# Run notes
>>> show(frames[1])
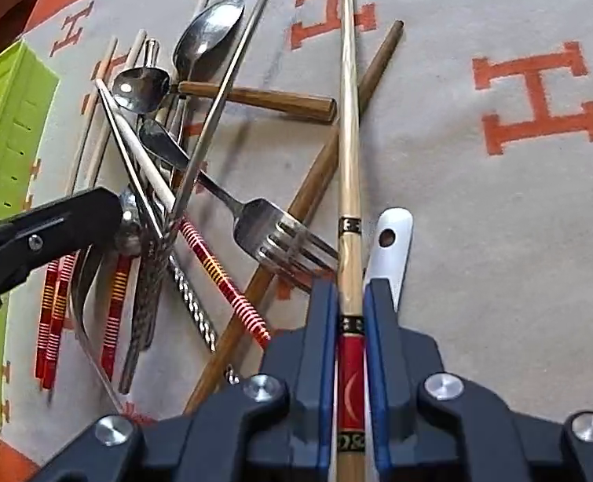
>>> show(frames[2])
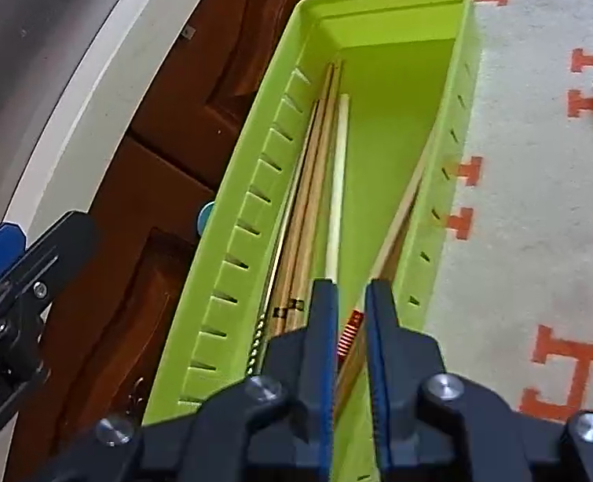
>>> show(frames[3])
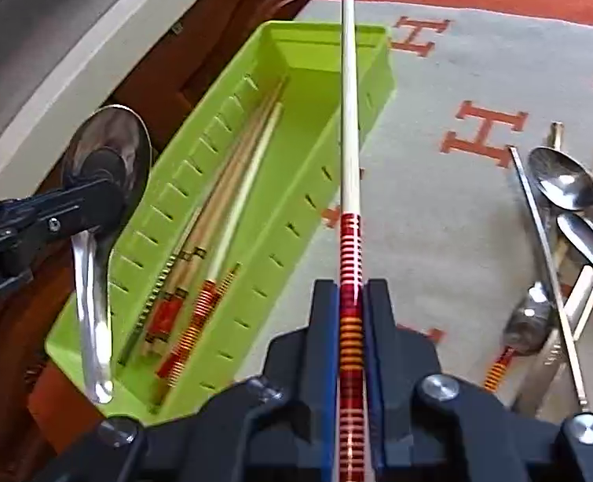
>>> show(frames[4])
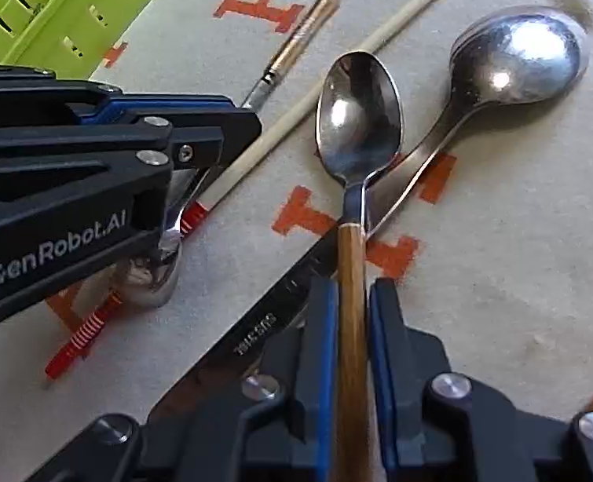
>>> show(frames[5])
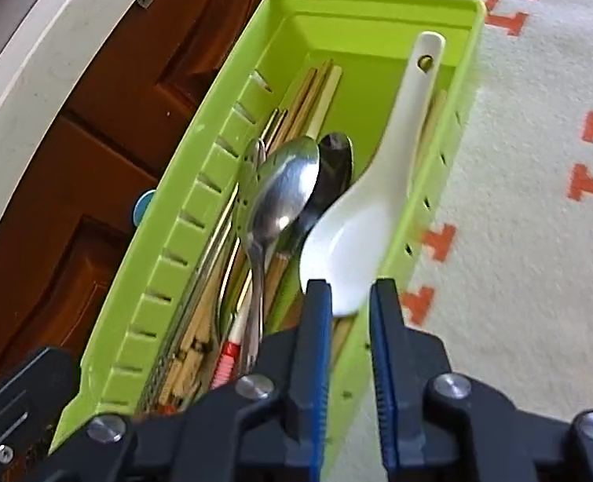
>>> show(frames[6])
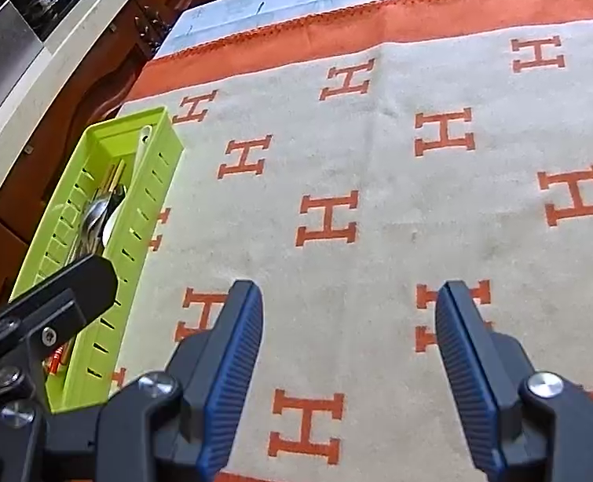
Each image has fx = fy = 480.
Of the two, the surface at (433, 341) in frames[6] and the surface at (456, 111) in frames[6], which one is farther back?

surface at (456, 111) in frames[6]

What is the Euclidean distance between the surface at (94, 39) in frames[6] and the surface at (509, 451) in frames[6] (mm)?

673

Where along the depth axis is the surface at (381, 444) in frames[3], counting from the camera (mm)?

76

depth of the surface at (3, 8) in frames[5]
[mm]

243

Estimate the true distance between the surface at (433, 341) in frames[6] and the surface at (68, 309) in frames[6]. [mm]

207

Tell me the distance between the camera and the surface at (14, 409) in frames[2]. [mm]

110

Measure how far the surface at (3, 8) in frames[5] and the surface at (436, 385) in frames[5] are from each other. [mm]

320

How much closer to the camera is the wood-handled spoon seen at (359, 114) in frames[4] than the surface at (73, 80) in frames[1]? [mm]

186

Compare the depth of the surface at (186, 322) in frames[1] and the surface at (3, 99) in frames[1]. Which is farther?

surface at (3, 99) in frames[1]

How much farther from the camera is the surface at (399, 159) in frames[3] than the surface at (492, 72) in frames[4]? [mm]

165

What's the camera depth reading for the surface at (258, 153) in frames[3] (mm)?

344

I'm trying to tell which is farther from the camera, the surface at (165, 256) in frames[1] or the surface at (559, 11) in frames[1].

surface at (165, 256) in frames[1]

